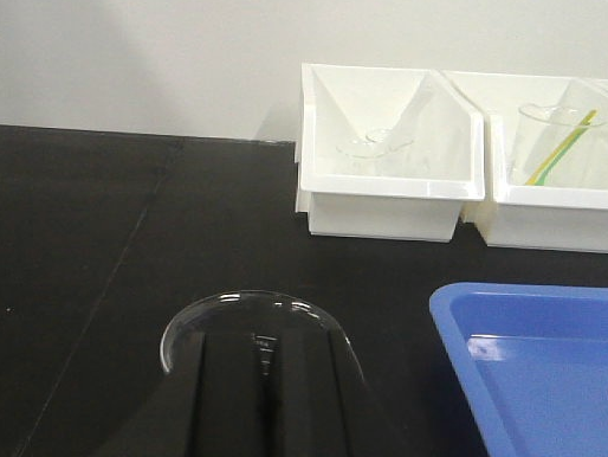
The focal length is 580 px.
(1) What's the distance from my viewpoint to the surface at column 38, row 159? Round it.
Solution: The surface at column 38, row 159 sits 65 centimeters from the camera.
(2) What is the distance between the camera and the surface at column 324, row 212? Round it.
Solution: From the viewpoint of this photo, the surface at column 324, row 212 is 51 centimeters away.
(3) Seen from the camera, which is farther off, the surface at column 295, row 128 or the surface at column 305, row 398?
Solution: For the surface at column 295, row 128 versus the surface at column 305, row 398, the deeper object is the surface at column 295, row 128.
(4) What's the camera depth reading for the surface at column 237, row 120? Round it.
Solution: The camera sees the surface at column 237, row 120 at a depth of 75 centimeters.
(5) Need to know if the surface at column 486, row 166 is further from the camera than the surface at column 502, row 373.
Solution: Yep
